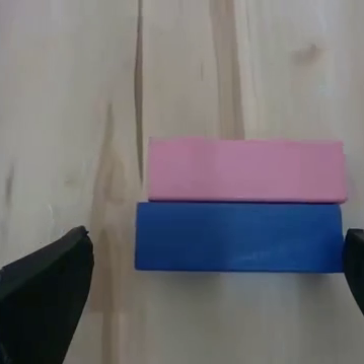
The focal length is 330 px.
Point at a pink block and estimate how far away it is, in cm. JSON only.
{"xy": [245, 170], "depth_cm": 12.3}
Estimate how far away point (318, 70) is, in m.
0.147
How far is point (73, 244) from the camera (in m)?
0.090
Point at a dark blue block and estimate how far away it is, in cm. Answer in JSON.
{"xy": [238, 236], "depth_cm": 11.7}
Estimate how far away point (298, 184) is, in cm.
12.2
